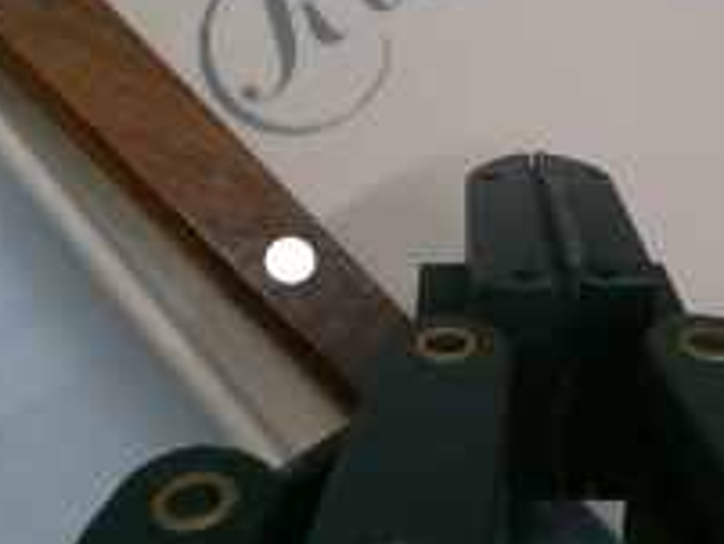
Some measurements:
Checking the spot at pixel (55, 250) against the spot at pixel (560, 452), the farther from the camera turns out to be the spot at pixel (55, 250).
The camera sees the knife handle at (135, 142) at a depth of 10 centimeters.
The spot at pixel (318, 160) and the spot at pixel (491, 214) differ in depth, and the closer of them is the spot at pixel (491, 214).
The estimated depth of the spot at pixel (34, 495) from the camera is 10 centimeters.
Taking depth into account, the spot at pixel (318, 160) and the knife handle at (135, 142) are 3 centimeters apart.
